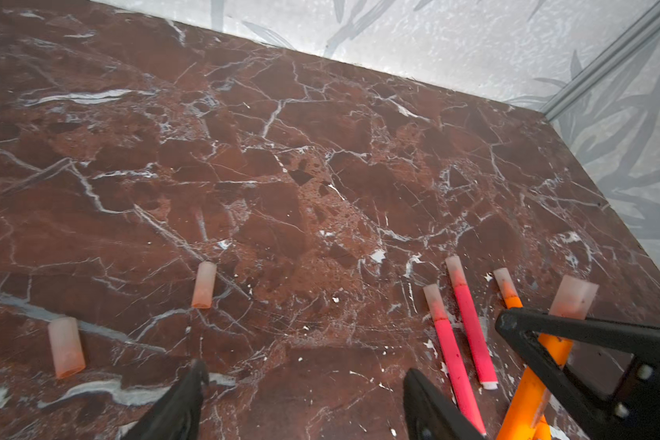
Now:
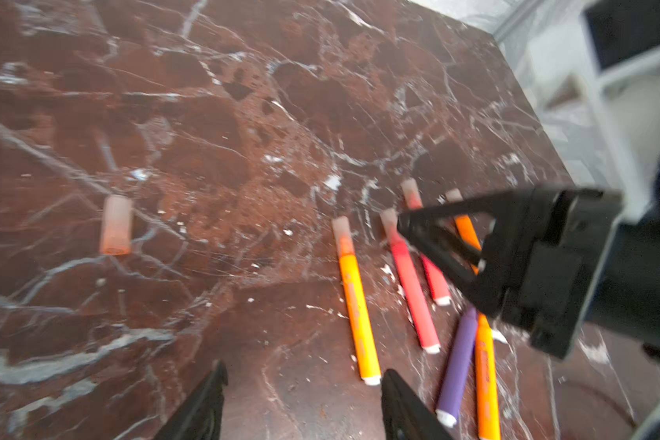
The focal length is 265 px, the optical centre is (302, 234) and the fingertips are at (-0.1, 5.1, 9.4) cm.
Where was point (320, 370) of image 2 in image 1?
[360, 439]
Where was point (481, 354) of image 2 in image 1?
out of view
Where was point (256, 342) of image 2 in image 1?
[302, 400]
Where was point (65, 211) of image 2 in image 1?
[171, 271]
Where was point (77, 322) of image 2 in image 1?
[169, 361]
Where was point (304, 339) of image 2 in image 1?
[346, 404]
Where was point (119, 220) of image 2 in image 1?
[206, 281]
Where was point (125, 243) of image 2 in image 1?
[209, 299]
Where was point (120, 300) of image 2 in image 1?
[200, 346]
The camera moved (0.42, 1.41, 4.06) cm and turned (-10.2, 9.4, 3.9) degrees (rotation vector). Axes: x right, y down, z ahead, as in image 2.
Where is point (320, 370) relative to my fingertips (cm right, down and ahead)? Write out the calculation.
Same point in image 1: (360, 439)
Lens distortion: small
With the camera's turn undone = (360, 439) rotated by (10.2, -9.4, -3.9) degrees = (322, 366)
Disparity in y = 366 - 370 = -4 px, too small to triangulate
Estimated depth ≈ 20.6 cm
Right of the camera ≈ 1.4 cm
Down from the camera ≈ 9.9 cm
From the fingertips = (right, down, depth) - fingertips = (1.4, 9.9, 20.6) - (-0.1, 5.1, 9.4) = (1.5, 4.8, 11.2) cm
Between the fingers? no
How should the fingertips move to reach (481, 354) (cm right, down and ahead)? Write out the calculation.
Same point in image 1: out of view, so can't triangulate
Estimated depth ≈ 26.3 cm
Right of the camera ≈ 17.8 cm
Down from the camera ≈ 11.2 cm
From the fingertips = (right, down, depth) - fingertips = (17.8, 11.2, 26.3) - (-0.1, 5.1, 9.4) = (17.9, 6.1, 16.9) cm
Between the fingers? no
